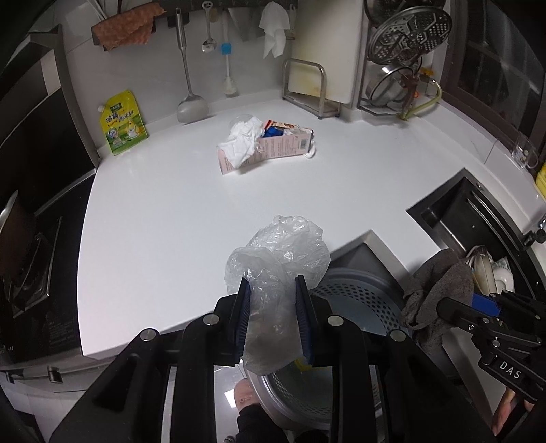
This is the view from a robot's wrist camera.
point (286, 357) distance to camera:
10 cm
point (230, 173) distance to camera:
38 cm
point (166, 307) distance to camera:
23 cm
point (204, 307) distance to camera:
23 cm
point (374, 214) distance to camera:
32 cm
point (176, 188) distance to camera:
36 cm
